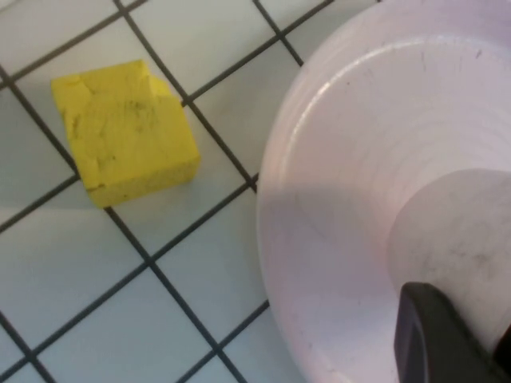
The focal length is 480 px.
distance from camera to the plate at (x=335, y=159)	19 cm
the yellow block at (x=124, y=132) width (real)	4 cm
